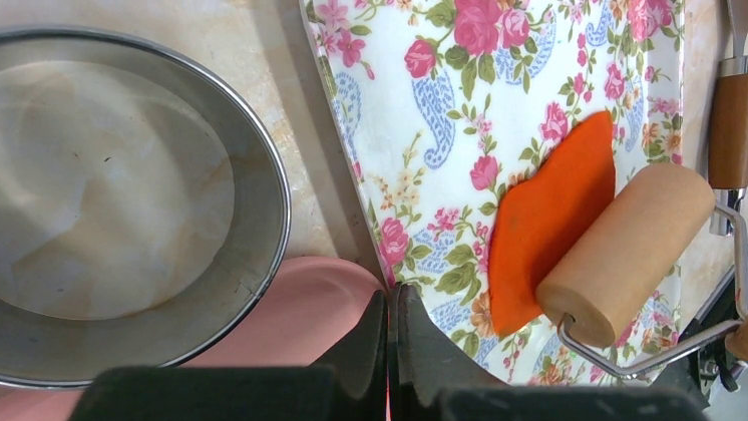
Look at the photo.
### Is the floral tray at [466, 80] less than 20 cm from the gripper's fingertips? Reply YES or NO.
YES

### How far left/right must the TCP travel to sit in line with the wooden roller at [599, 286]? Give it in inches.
right by 3.4

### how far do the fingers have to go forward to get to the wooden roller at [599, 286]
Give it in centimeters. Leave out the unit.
2.3

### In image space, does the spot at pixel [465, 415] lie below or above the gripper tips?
below

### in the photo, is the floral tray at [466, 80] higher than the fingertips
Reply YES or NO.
YES

